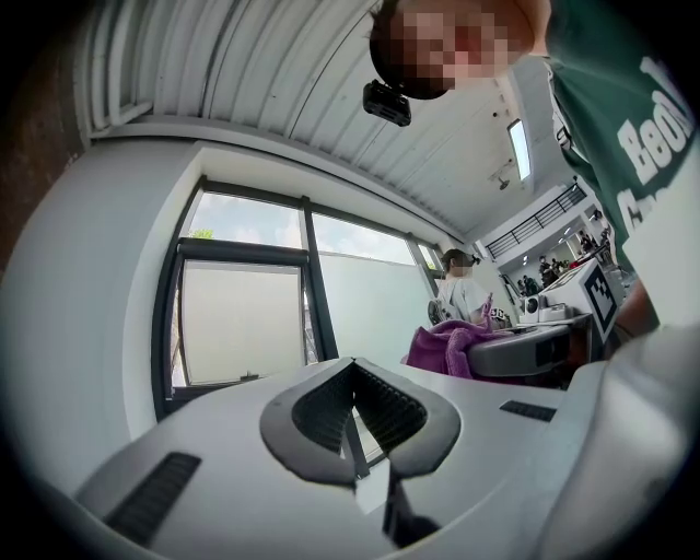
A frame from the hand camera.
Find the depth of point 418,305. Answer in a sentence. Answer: The distance between the lens and point 418,305 is 1.80 m.
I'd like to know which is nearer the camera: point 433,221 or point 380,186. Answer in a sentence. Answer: Of the two, point 433,221 and point 380,186, the one nearest the camera is point 380,186.
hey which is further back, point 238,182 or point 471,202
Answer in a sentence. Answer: Out of point 238,182 and point 471,202, the one further from the camera is point 471,202.
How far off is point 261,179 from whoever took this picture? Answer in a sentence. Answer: The depth of point 261,179 is 1.16 m.
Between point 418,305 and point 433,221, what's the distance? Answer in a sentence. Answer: The real-world distance between point 418,305 and point 433,221 is approximately 1.48 m.
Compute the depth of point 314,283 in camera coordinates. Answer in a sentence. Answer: The depth of point 314,283 is 1.05 m.
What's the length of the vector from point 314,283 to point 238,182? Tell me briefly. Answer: Straight-line distance, point 314,283 to point 238,182: 1.09 m.
